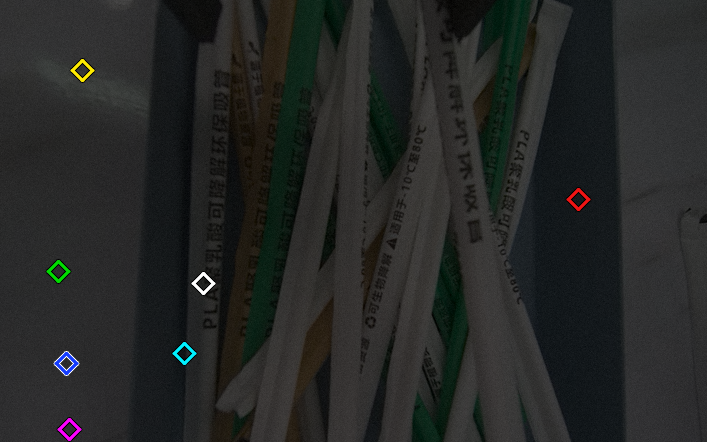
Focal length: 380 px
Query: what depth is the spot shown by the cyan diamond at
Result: About 144 mm.
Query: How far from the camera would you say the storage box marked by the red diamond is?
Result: About 178 mm.
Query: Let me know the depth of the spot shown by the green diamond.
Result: About 135 mm.
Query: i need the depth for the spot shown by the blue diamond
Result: About 134 mm.
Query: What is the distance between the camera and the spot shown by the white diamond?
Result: About 137 mm.
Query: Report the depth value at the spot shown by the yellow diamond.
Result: About 141 mm.
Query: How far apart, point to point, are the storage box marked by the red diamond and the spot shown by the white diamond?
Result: About 164 mm.
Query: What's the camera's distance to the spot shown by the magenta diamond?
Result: About 133 mm.
